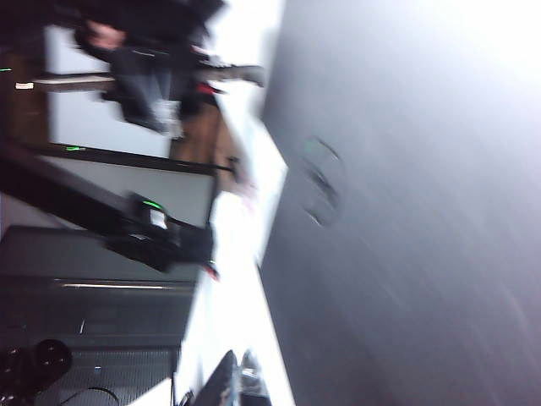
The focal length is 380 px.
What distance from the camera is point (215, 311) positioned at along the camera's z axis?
56.1 centimetres

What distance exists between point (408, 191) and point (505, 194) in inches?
2.08

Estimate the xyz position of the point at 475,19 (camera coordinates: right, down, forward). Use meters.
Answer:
(0.077, -0.070, 0.149)

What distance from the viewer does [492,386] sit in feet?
0.415

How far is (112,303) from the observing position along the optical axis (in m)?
2.569

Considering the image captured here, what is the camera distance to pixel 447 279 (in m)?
0.152

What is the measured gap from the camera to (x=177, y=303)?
2.632 m

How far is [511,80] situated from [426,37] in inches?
2.21

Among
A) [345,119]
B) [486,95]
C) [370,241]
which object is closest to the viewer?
[486,95]

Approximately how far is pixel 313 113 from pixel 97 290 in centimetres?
274.4

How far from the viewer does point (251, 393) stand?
87 mm

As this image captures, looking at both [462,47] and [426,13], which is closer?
[462,47]

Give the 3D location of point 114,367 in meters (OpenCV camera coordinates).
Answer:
(-0.883, 0.910, 2.123)

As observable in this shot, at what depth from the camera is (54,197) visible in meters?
0.469

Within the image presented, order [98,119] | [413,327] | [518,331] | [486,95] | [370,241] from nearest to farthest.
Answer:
[518,331] → [486,95] → [413,327] → [370,241] → [98,119]

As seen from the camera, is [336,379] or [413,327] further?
[336,379]

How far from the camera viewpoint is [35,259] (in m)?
2.789

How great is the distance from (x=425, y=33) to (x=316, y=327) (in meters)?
0.183

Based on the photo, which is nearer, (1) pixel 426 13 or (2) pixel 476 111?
(2) pixel 476 111

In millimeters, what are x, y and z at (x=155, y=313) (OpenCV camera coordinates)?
(-793, 736, 2545)

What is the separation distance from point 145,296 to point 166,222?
7.563 feet

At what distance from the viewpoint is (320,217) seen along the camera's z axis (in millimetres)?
264

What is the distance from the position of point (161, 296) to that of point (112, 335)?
386mm
